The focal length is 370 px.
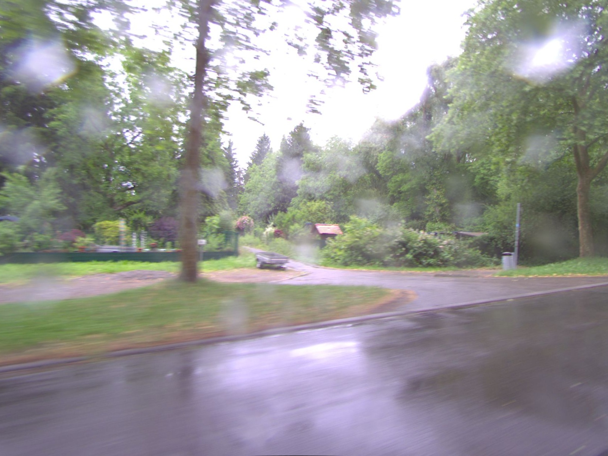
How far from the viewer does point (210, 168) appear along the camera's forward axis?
112 ft

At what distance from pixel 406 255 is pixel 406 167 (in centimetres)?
3274

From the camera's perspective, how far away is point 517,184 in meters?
24.2

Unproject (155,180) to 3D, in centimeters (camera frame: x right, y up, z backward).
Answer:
(-1269, 386, -3175)

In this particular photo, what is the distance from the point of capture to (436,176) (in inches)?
1830

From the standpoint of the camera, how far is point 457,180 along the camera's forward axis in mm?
52110

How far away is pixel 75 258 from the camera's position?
798 inches

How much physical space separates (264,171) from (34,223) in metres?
57.6

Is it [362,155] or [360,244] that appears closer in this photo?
[360,244]

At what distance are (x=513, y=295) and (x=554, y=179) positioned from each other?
71.2 ft

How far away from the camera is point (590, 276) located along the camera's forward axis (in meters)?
11.6

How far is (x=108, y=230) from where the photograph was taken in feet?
98.8

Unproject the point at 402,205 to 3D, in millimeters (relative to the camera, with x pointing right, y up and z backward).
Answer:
(13910, 3101, -53243)

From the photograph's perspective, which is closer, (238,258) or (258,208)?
(238,258)

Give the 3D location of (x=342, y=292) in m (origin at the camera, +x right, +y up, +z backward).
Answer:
(0.78, -1.26, -7.59)

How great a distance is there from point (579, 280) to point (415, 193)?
140ft

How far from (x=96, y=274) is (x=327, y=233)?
1478 cm

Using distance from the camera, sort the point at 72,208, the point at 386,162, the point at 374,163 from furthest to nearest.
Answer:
the point at 374,163, the point at 386,162, the point at 72,208

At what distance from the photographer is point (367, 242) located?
22.8 meters

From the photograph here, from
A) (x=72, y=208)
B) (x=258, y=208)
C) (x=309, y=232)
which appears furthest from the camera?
(x=258, y=208)

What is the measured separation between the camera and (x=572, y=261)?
15129mm

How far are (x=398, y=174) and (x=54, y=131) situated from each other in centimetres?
3862

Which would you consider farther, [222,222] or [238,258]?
[222,222]
